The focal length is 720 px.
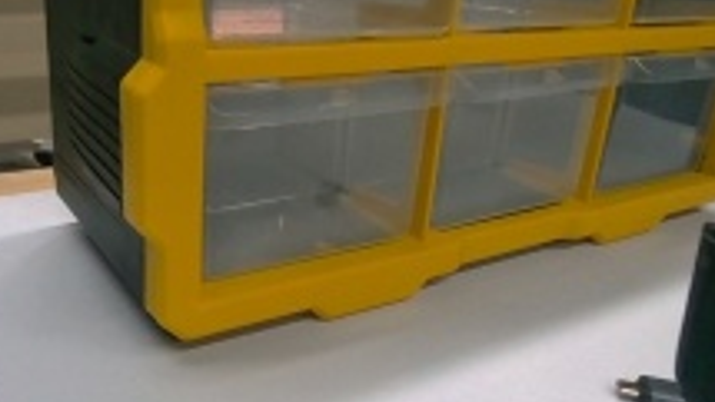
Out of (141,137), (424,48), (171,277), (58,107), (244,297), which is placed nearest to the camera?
(141,137)

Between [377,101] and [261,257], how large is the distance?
79 mm

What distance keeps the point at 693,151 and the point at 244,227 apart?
322 mm

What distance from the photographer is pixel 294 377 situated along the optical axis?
0.894 feet

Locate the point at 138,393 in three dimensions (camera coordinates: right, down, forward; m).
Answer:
(-0.079, 0.069, 0.250)

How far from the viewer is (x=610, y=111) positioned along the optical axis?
400mm

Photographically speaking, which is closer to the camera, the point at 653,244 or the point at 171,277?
the point at 171,277

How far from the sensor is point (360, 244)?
331mm

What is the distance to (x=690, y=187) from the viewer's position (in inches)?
18.41

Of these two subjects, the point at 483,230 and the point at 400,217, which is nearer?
the point at 400,217

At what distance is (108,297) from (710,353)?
26.6 cm

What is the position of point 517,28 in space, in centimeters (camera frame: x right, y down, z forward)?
(7.1, -7.9, 34.5)

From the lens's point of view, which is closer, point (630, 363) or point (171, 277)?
point (171, 277)

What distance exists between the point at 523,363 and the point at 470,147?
0.106 metres

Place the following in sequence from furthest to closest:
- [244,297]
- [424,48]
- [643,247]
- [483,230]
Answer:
[643,247]
[483,230]
[424,48]
[244,297]

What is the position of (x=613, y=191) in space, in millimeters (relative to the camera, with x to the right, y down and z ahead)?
(145, -6, 441)

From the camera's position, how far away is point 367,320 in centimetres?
31.9

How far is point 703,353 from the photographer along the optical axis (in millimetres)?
94

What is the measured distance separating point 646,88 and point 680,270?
0.103m

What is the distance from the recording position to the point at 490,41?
0.328 m

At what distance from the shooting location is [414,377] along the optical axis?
0.929 ft

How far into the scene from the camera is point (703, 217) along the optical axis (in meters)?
0.493

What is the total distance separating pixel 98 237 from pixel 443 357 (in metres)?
0.161
